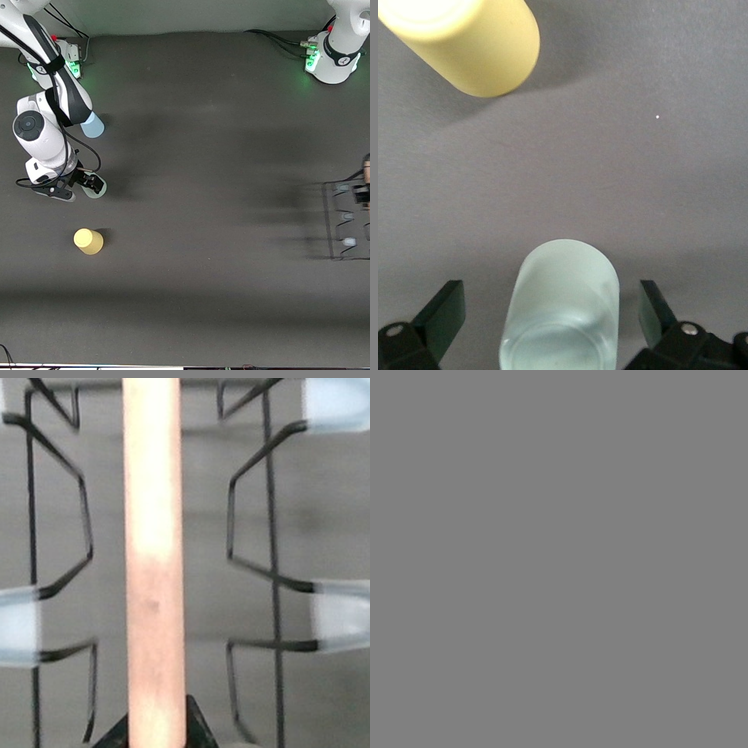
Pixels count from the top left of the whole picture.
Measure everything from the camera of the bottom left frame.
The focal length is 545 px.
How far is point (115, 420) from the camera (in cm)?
38.6
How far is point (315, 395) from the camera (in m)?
0.14
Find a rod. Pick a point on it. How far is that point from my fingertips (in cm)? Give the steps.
Where the fingertips would meet: pixel (169, 747), depth: about 16.4 cm
Rod: pixel (153, 480), depth: about 13.2 cm
Ahead = object depth - fingertip depth = 13.2 - 16.4 = -3.2 cm
Right of the fingertips: about -0.2 cm
Down from the fingertips: about -7.7 cm
Distance = sqrt(ahead^2 + right^2 + down^2) = sqrt((-3.2)^2 + (-0.2)^2 + (-7.7)^2) = 8.3 cm
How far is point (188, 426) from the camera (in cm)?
38.6
